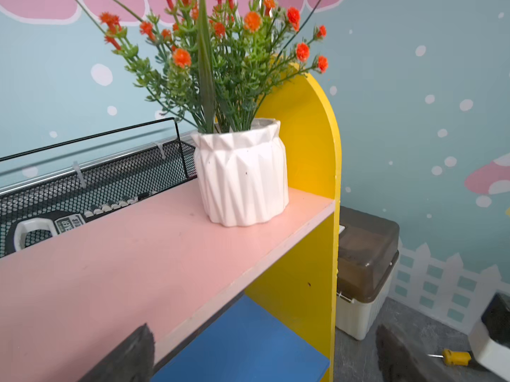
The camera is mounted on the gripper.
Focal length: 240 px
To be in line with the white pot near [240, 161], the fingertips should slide 19 mm left.
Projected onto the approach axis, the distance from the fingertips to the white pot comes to 127 mm.
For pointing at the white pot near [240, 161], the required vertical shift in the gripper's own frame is up.
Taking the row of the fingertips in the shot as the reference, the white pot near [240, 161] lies above it.
